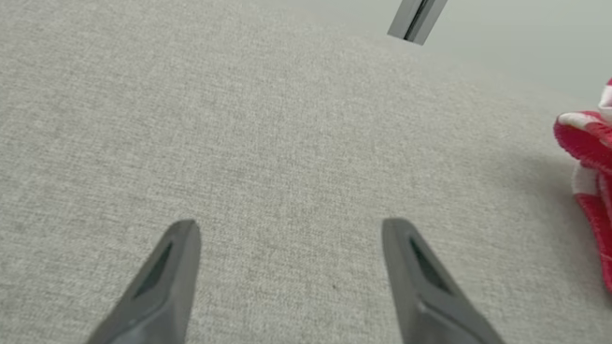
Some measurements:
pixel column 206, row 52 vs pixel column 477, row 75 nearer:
pixel column 206, row 52
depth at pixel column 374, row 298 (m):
0.174
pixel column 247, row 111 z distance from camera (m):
0.238
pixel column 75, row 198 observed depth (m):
0.166
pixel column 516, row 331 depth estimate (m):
0.184
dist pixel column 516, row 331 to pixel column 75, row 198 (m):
0.181
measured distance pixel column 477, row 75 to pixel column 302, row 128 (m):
0.222
